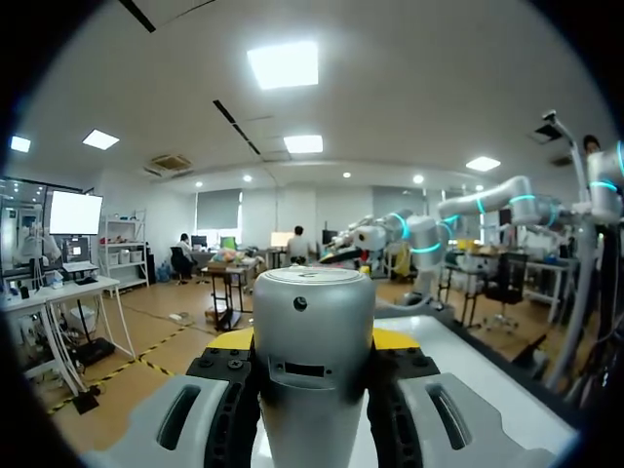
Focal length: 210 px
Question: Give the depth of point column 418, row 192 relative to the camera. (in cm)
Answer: ~495.5 cm.

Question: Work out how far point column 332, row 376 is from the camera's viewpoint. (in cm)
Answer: ~6.7 cm.

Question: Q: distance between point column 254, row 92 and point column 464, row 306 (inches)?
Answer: ~130.8 in.

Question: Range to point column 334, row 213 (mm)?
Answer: ~4879 mm.

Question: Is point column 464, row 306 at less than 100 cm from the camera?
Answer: No.

